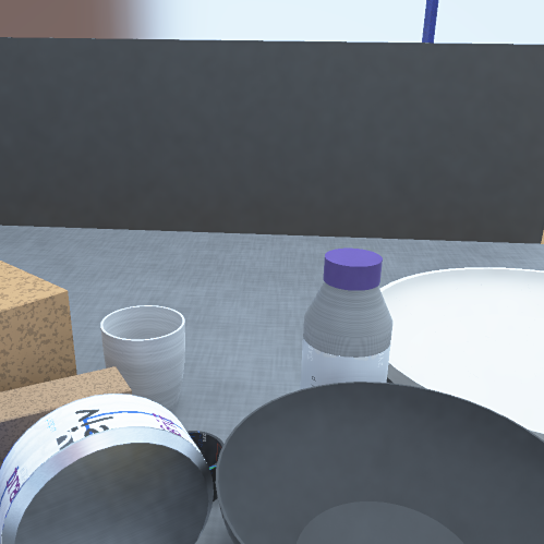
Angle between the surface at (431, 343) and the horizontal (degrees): 0°
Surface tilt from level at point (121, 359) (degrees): 89°
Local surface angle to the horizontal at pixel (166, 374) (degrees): 86°
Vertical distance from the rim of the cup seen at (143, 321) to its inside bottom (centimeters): 5.1 cm
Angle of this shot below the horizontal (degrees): 20°
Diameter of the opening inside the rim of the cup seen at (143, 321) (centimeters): 4.9 cm
